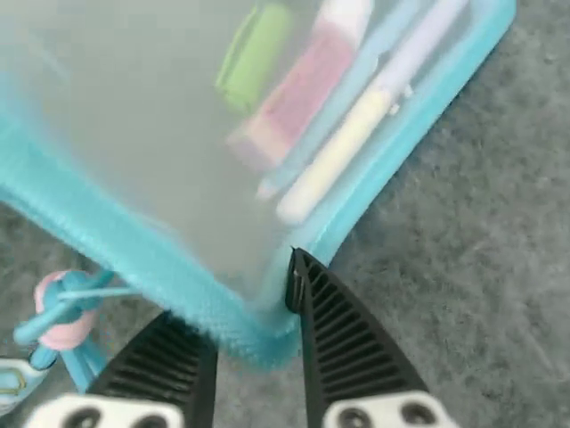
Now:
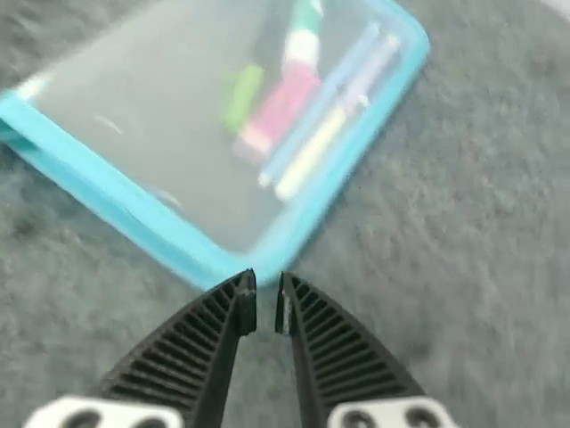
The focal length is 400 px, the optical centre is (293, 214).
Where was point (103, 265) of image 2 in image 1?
hidden
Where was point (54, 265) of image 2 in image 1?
hidden
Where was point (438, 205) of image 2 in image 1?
[545, 284]
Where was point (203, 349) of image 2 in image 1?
on the gripper
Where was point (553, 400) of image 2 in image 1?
out of view
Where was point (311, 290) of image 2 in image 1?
on the gripper
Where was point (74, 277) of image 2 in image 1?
hidden
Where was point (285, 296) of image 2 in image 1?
on the gripper
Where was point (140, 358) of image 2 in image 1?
on the gripper
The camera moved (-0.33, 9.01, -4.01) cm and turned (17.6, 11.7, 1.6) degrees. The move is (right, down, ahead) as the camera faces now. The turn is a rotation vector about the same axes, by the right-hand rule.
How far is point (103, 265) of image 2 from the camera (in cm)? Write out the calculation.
Same point in image 1: hidden, so can't triangulate
Depth ≈ 15.8 cm
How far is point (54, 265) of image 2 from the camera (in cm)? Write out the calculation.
Same point in image 1: hidden, so can't triangulate
Depth ≈ 15.3 cm
